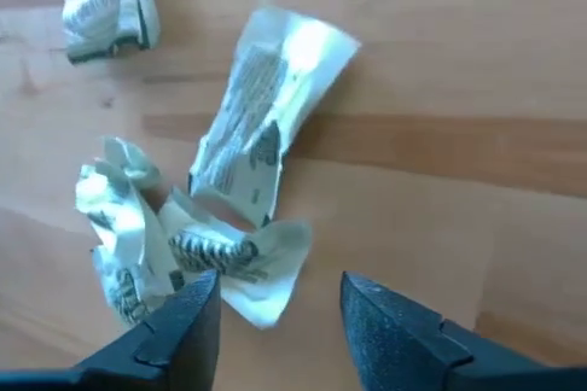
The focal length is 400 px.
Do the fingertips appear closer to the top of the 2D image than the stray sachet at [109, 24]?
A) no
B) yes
A)

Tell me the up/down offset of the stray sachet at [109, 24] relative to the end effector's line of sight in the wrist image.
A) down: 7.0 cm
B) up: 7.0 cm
B)

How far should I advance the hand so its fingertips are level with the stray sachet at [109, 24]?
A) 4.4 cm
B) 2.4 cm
A)

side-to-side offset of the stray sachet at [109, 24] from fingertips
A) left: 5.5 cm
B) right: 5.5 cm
A)

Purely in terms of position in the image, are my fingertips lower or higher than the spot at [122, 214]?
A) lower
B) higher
A)

